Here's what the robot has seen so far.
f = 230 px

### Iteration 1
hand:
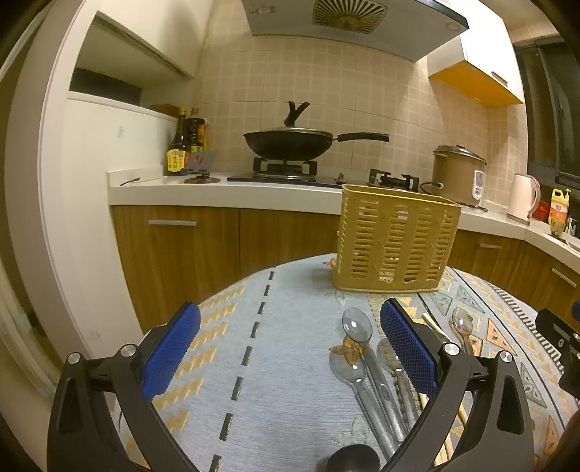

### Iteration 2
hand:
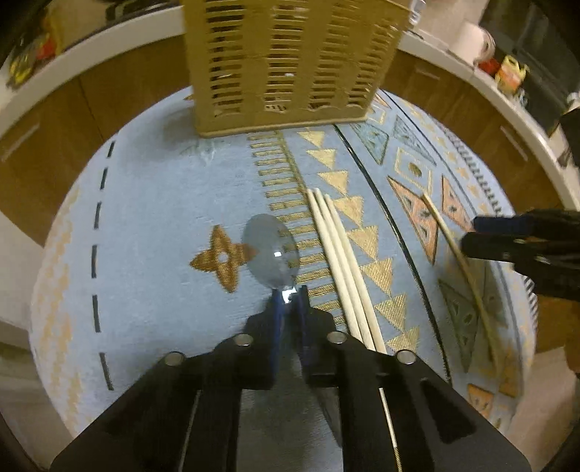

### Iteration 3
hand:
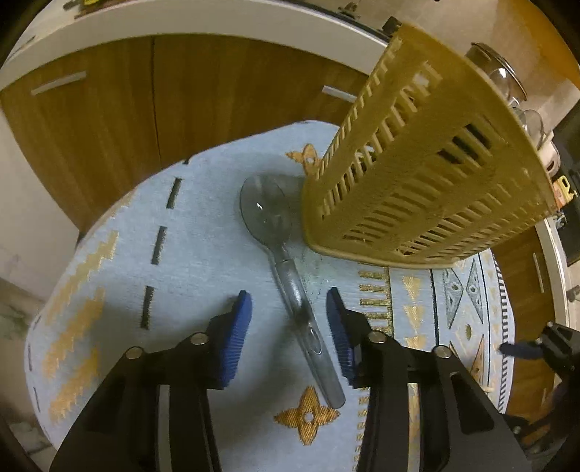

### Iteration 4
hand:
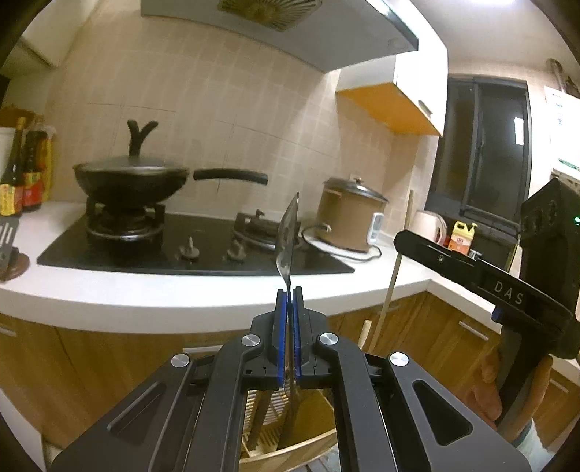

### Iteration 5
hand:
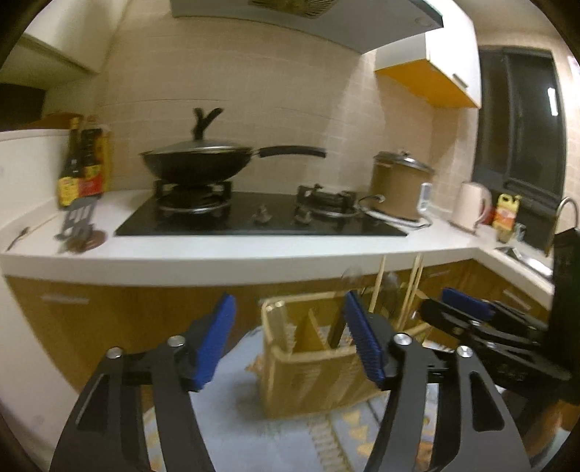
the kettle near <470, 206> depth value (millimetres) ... 805
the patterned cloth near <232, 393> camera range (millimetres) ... 227
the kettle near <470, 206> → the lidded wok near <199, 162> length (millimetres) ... 1104
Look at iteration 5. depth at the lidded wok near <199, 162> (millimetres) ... 442
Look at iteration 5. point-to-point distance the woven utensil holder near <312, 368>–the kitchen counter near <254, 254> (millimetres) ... 226
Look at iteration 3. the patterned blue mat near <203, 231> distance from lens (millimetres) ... 139
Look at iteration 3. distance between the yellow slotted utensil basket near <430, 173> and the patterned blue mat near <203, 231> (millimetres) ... 131
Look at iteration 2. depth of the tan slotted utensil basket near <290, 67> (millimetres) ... 136
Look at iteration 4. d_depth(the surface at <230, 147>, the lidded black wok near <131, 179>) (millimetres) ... 455
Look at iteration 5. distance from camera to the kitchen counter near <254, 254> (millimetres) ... 357
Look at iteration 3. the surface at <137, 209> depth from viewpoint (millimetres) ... 130
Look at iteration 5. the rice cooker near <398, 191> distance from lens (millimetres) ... 753
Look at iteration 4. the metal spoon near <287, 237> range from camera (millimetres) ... 123
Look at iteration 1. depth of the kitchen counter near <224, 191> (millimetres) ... 471
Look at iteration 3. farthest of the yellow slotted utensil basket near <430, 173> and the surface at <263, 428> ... surface at <263, 428>
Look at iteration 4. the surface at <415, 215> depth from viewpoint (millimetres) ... 972
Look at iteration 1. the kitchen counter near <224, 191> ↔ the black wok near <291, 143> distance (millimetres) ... 283
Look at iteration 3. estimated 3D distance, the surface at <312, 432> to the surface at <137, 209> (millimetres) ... 189
